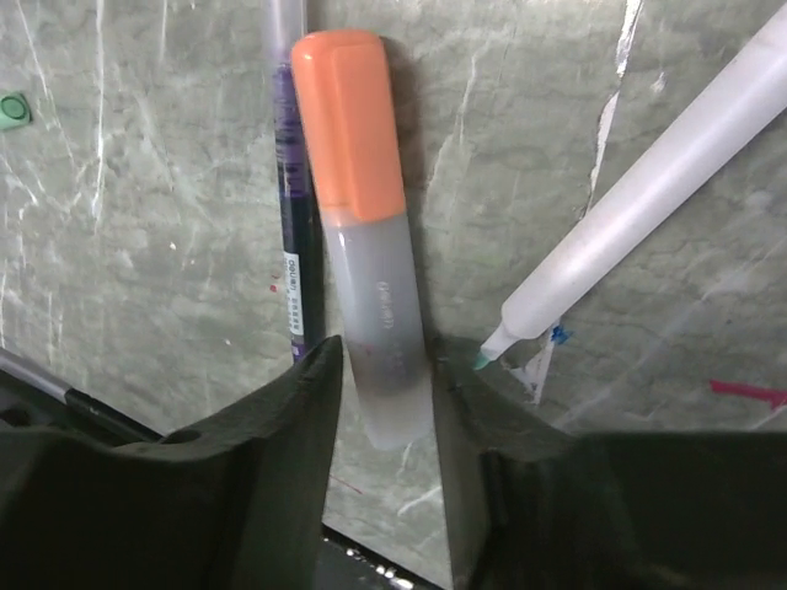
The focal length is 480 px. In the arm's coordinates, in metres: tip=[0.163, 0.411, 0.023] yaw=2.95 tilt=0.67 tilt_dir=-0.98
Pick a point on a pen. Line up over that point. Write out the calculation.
Pen: at (301, 232)
Spot straight below the gripper: (385, 352)
Error right in the picture ≈ -0.031 m
Error up in the picture ≈ 0.034 m
Picture right, in the arm's axes = (cos(yaw), sin(yaw)) = (cos(2.95), sin(2.95)) = (-0.982, 0.190)
Picture up, in the arm's axes = (-sin(yaw), cos(yaw)) = (-0.190, -0.982)
Move = error right * picture right + error up * picture up = -0.031 * (-0.982, 0.190) + 0.034 * (-0.190, -0.982) = (0.024, -0.039) m
New position = tip + move = (0.163, 0.411) + (0.024, -0.039) = (0.187, 0.372) m
Distance to move = sqrt(0.024^2 + (-0.039)^2) = 0.046 m
Lined up before the move (within 0.02 m)? 0.046 >= 0.02, so no
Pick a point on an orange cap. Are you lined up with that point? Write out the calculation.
Orange cap: at (340, 66)
Spot straight below the gripper: (385, 352)
Error right in the picture ≈ -0.007 m
Error up in the picture ≈ 0.080 m
Picture right, in the arm's axes = (cos(yaw), sin(yaw)) = (cos(2.95), sin(2.95)) = (-0.982, 0.190)
Picture up, in the arm's axes = (-sin(yaw), cos(yaw)) = (-0.190, -0.982)
Move = error right * picture right + error up * picture up = -0.007 * (-0.982, 0.190) + 0.080 * (-0.190, -0.982) = (-0.008, -0.080) m
New position = tip + move = (0.163, 0.411) + (-0.008, -0.080) = (0.155, 0.331) m
Distance to move = sqrt((-0.008)^2 + (-0.080)^2) = 0.080 m
Lined up (within 0.02 m)? 0.080 >= 0.02, so no
